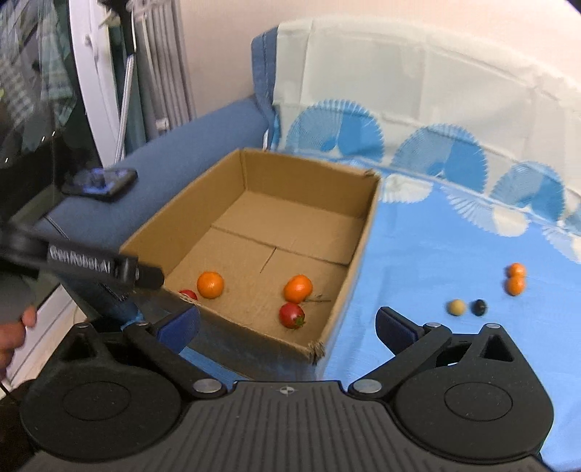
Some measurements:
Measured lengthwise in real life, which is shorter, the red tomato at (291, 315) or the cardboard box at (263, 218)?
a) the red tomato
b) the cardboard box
a

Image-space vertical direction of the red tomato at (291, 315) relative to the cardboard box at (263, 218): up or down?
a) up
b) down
b

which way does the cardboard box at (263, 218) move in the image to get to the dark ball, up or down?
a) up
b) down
b

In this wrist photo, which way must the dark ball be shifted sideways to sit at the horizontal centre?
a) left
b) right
a

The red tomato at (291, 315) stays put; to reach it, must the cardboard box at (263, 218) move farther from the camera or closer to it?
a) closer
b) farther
a

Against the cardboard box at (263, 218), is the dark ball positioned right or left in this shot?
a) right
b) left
a

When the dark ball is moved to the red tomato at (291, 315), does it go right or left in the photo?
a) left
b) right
a

